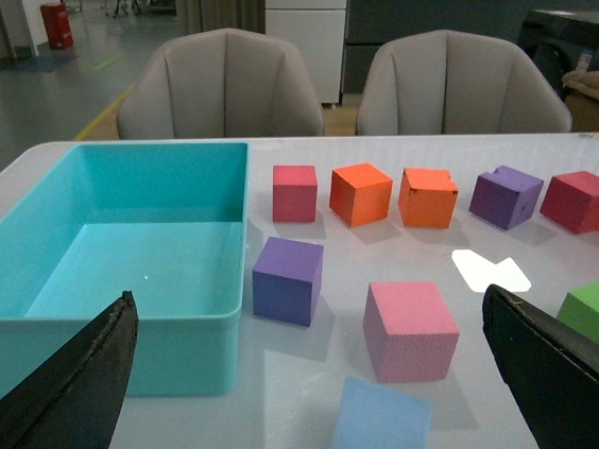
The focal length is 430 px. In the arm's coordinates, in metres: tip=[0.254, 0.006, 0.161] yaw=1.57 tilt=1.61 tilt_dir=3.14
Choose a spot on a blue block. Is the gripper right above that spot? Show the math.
Blue block: pixel (379, 416)
Where the gripper would land: below the picture
Gap right in the picture ~ 0.078 m
Gap up in the picture ~ 0.098 m
Picture right, in the arm's axes = (cos(yaw), sin(yaw)) = (cos(1.57), sin(1.57)) = (0.001, 1.000)
Picture up, in the arm's axes = (-sin(yaw), cos(yaw)) = (-1.000, 0.001)
Move = gap right * picture right + gap up * picture up = 0.078 * (0.001, 1.000) + 0.098 * (-1.000, 0.001) = (-0.098, 0.078) m
Target = tip + move = (0.254, 0.006) + (-0.098, 0.078) = (0.156, 0.084) m
Distance to move = sqrt((-0.098)**2 + 0.078**2) = 0.125 m
Lined up (within 0.02 m)? 0.125 >= 0.02, so no
